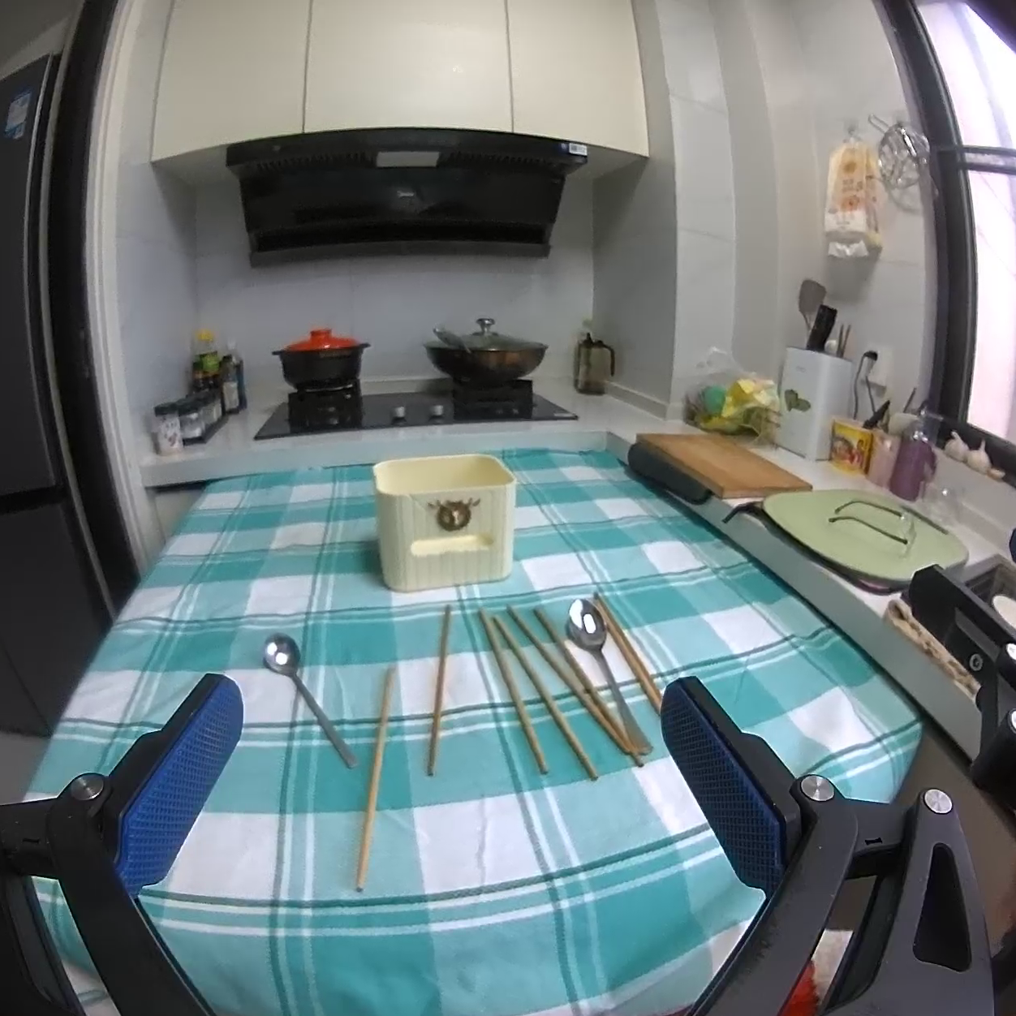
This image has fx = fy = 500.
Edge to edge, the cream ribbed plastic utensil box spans 153 millimetres.
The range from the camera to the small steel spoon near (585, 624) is 485 millimetres.
